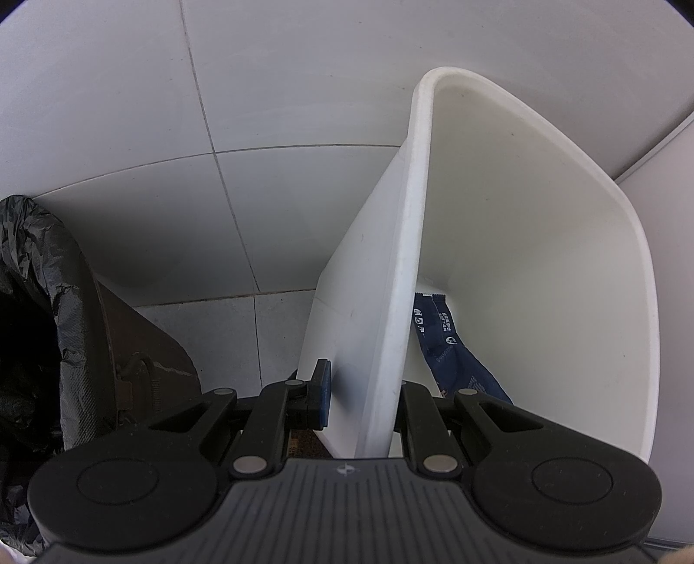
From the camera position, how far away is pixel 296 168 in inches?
7.69

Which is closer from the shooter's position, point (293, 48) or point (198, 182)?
point (293, 48)

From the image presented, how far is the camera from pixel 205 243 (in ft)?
0.851

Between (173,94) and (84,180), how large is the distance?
0.322 ft

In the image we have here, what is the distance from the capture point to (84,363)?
0.112 meters

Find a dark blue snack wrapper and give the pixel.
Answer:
(451, 347)

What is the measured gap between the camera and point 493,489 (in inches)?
1.90

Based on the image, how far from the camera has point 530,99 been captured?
0.472ft

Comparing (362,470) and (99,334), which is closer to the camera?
(362,470)

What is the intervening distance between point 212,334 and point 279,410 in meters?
0.352

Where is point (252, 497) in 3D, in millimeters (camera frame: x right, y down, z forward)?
(-17, 41, 50)

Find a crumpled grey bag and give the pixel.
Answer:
(48,304)

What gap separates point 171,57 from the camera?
9.8cm

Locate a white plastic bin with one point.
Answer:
(542,226)

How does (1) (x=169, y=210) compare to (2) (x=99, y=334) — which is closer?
(2) (x=99, y=334)

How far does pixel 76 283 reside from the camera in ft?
0.402

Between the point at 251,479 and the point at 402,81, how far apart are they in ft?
0.578

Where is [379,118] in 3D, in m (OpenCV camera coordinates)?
(0.022, -0.098, 0.161)

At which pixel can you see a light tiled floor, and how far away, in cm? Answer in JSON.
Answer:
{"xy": [215, 338], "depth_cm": 39.3}

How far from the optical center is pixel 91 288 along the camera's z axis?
0.435 feet

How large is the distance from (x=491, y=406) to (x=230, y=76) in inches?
6.77
